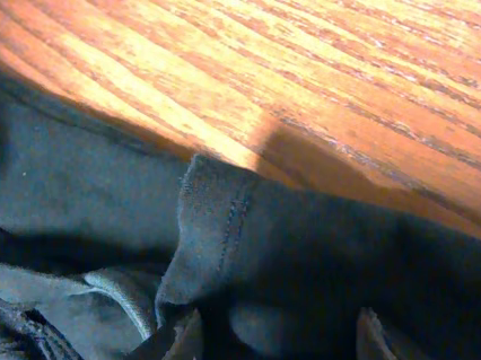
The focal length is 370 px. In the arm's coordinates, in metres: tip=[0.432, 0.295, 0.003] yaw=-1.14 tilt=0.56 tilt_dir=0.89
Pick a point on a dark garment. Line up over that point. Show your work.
Dark garment: at (94, 236)
Going straight down, the gripper lands at: (279, 335)
Gap right in the picture ≈ -0.060 m
Gap up in the picture ≈ 0.024 m
Picture right, in the arm's axes = (cos(yaw), sin(yaw)) = (cos(-1.14), sin(-1.14)) = (0.418, -0.909)
Picture up, in the arm's axes = (-sin(yaw), cos(yaw)) = (0.909, 0.418)
Move = gap right × picture right + gap up × picture up = -0.060 × (0.418, -0.909) + 0.024 × (0.909, 0.418) = (-0.003, 0.065) m
New position = tip + move = (0.432, 0.295) + (-0.003, 0.065) = (0.429, 0.360) m
Length of the move = √((-0.003)² + 0.065²) = 0.065 m
Lined up before the move (within 0.02 m)? 0.065 ≥ 0.02, so no
